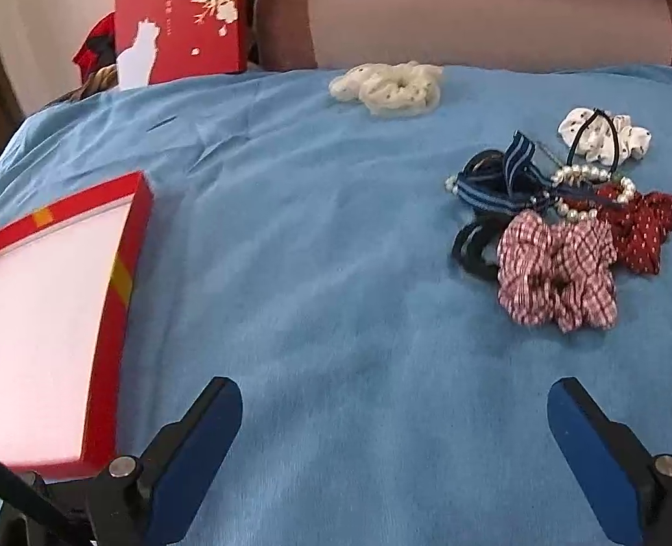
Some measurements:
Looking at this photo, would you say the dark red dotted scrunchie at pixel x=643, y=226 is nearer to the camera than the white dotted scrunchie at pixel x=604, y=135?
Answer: yes
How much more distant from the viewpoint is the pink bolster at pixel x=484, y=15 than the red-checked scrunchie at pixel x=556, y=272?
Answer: by 276mm
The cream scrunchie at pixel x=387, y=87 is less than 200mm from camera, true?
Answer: no
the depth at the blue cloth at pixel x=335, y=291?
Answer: Approximately 245mm.
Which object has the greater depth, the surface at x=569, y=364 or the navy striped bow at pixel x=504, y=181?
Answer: That would be the navy striped bow at pixel x=504, y=181.
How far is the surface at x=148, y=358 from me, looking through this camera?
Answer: Somewhere near 230mm.
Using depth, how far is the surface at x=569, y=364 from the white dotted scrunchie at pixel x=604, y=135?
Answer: Straight line: 237mm.
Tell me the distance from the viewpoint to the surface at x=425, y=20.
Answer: Around 488mm.
